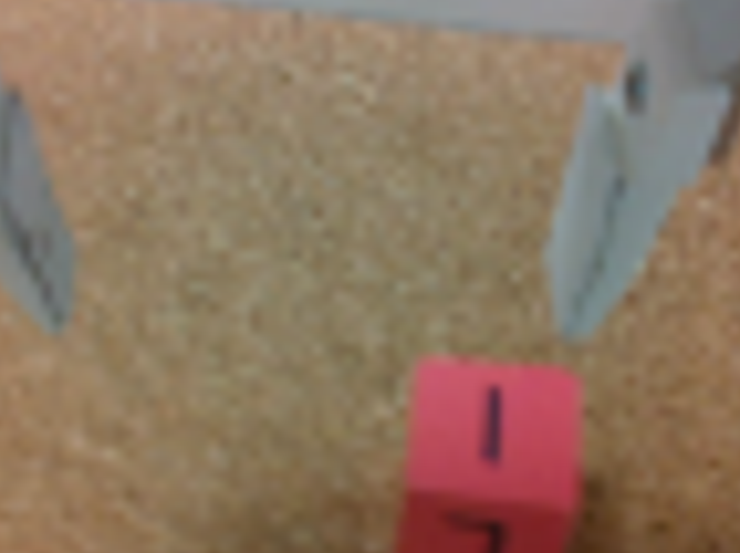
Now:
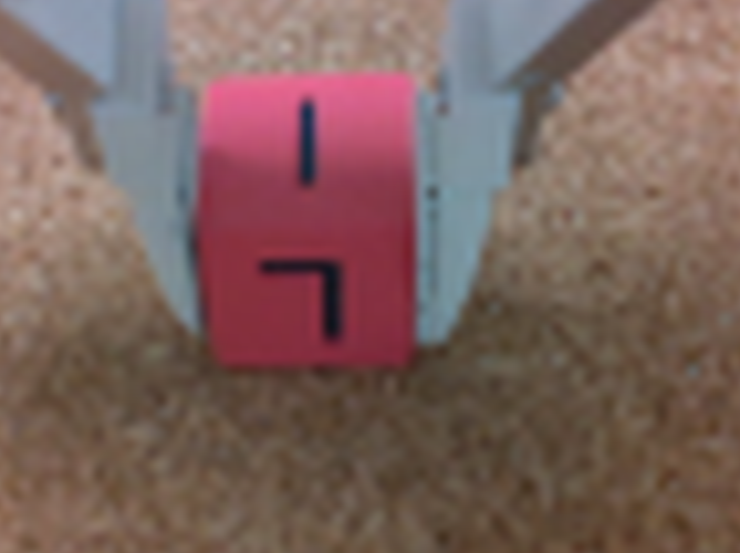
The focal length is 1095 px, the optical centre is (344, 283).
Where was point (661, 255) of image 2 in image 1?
[713, 524]
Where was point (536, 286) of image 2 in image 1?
[608, 534]
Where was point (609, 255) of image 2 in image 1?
[671, 517]
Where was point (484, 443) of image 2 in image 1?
out of view
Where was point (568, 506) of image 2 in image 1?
out of view
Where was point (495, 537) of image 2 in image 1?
out of view
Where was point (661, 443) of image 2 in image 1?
out of view
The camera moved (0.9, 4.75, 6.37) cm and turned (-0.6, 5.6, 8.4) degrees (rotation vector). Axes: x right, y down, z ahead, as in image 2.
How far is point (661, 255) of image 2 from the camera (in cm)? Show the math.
Same point in image 1: (713, 524)
Lens distortion: small
Corrected for the turn = (713, 524) rotated by (0.6, -5.6, -8.4) degrees = (626, 458)
Disparity in y = 458 - 255 = 203 px
Pixels from centre = 458 - 283 = 175 px
Depth = (focal length * move down - pixels from centre * move ahead) / disparity = (1095 * 4.75 - 175 * 6.37) / 203 = (5201.25 - 1114.75) / 203 = 4086.5 / 203 = 20.1 cm
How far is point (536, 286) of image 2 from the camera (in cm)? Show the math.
Same point in image 1: (608, 534)
Lens distortion: small
Corrected for the turn = (608, 534) rotated by (0.6, -5.6, -8.4) degrees = (529, 485)
Disparity in y = 485 - 286 = 199 px
Pixels from centre = 485 - 283 = 202 px
Depth = (focal length * move down - pixels from centre * move ahead) / disparity = (1095 * 4.75 - 202 * 6.37) / 199 = (5201.25 - 1286.74) / 199 = 3914.51 / 199 = 19.7 cm
